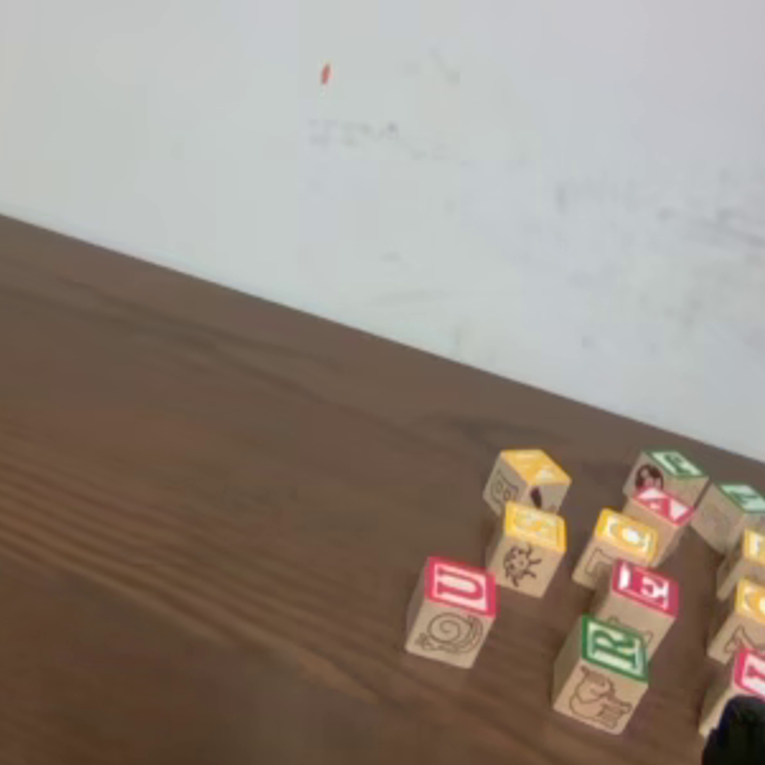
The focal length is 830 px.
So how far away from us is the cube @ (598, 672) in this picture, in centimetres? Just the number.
32.3
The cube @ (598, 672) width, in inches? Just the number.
1.4
